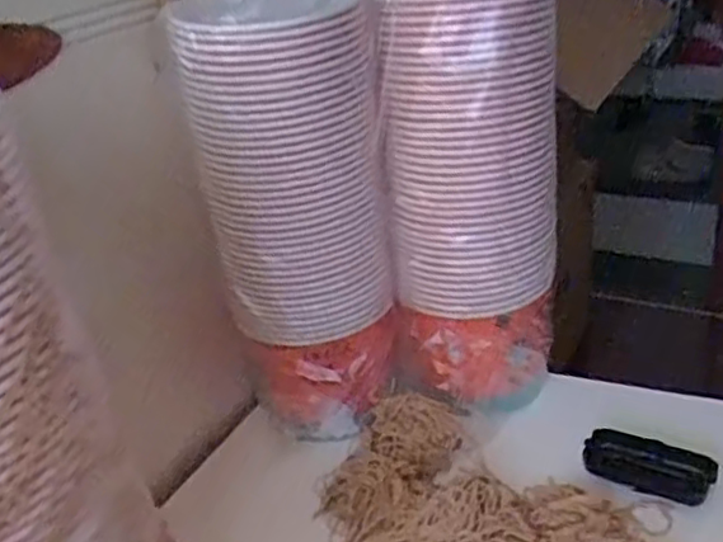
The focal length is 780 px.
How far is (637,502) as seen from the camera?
685 mm

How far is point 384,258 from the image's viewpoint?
0.731m

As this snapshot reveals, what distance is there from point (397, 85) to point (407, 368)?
0.287m

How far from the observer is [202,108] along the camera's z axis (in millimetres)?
644

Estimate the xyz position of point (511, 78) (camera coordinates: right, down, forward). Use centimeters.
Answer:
(12.8, -16.5, 65.8)

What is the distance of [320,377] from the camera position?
74.2 centimetres

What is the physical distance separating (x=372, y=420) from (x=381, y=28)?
370mm

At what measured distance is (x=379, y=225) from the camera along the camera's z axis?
71.4 centimetres

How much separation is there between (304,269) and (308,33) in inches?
8.87

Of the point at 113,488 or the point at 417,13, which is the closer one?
the point at 113,488

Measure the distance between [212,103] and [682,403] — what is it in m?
0.557

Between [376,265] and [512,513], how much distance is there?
24.9 centimetres

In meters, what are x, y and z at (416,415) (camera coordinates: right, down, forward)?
(0.051, 0.134, 0.723)

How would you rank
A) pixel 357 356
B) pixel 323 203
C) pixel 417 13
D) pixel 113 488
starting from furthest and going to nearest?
pixel 357 356
pixel 323 203
pixel 417 13
pixel 113 488

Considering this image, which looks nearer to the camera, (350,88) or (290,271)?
(350,88)

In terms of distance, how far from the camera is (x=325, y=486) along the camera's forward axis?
73.1cm

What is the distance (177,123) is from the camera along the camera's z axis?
659 millimetres

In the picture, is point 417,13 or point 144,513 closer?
point 144,513

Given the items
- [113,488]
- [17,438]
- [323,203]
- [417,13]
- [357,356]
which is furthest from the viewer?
[357,356]

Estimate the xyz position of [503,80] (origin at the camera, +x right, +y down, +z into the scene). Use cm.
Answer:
(12.2, -16.3, 65.9)

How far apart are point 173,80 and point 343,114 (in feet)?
0.464

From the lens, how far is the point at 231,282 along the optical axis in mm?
729

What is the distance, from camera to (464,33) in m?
0.637
